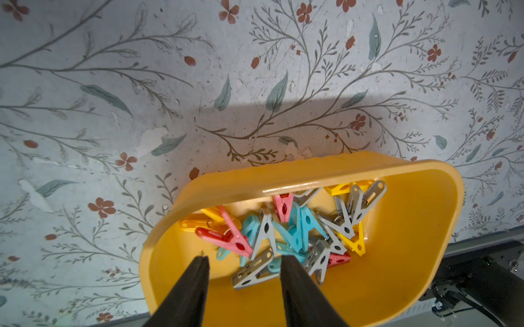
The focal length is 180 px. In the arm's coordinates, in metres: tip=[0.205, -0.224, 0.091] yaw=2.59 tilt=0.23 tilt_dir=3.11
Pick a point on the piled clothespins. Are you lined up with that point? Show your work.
Piled clothespins: pixel (294, 229)
Spot straight below the gripper: (231, 184)
Offset right in the image ≈ 0.062 m
Offset up in the image ≈ -0.048 m
Image right, in the arm's axes = (cos(yaw), sin(yaw)) = (cos(2.59), sin(2.59)) = (-0.852, 0.524)
Image up, in the arm's axes = (-sin(yaw), cos(yaw)) = (-0.524, -0.852)
Move = offset right × image right + offset up × image up = 0.062 × (-0.852, 0.524) + (-0.048) × (-0.524, -0.852) = (-0.028, 0.073) m
Target = tip + move = (0.205, -0.224) + (-0.028, 0.073) = (0.177, -0.151) m
Length of the move = √((-0.028)² + 0.073²) = 0.078 m
Lined up (within 0.02 m)? 0.078 ≥ 0.02, so no
